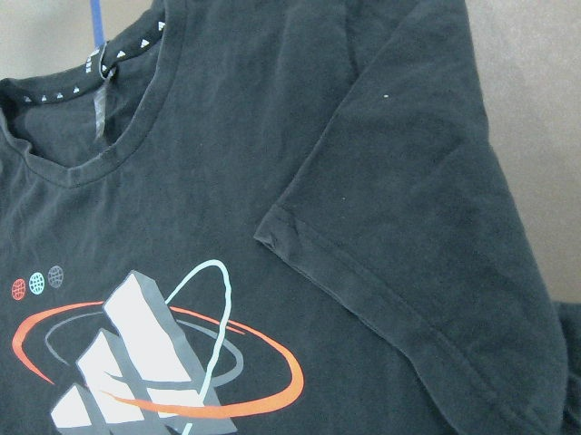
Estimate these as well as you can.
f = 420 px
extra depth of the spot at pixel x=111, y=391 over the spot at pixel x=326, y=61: 52 mm
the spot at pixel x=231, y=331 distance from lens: 260 mm
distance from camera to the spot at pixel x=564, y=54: 200 mm
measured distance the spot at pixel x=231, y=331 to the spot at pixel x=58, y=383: 163 mm
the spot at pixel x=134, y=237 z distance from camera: 299 mm
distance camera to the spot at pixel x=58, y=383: 319 mm
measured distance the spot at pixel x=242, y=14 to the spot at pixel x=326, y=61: 78 mm
